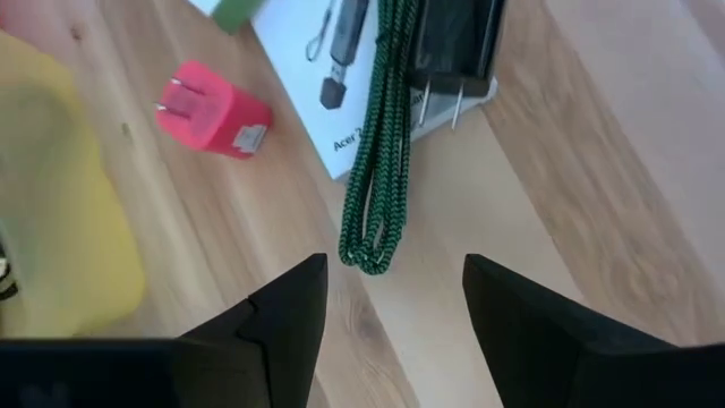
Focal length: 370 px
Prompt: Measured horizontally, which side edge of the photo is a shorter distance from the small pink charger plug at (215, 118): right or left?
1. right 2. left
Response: 2

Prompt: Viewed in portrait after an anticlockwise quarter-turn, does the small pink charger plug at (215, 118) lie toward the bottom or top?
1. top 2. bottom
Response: 2

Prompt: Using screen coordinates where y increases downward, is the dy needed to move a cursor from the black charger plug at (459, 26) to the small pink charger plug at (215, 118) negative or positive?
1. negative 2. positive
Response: 2

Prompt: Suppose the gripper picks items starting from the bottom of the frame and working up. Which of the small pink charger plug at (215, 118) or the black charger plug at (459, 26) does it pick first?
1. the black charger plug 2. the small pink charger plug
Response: 2

